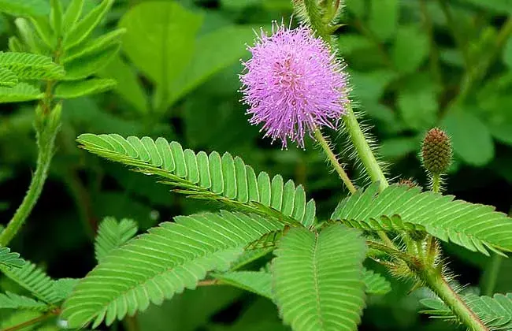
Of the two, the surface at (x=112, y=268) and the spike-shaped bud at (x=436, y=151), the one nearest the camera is the surface at (x=112, y=268).
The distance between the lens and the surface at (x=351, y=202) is 17.9 cm.
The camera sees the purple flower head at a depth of 19.9 cm.
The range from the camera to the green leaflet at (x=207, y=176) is 18.5 cm.
